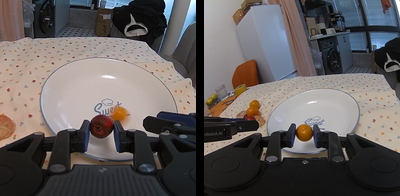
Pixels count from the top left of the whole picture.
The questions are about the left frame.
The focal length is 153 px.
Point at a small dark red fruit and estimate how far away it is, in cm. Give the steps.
Location: (101, 128)
Endpoints: (101, 138), (102, 114)
Apparent size = sqrt((102 - 101)^2 + (138 - 114)^2) = 24 px
True size: about 2.3 cm
Depth = focal length * true size / apparent size = 153 * 2.3 / 24 = 14.7 cm
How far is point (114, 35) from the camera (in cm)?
118.0
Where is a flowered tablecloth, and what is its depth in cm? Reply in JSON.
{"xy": [26, 57], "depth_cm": 33.2}
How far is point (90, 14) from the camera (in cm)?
244.2
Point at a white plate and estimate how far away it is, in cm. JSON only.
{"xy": [71, 82], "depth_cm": 25.6}
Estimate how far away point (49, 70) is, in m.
0.31
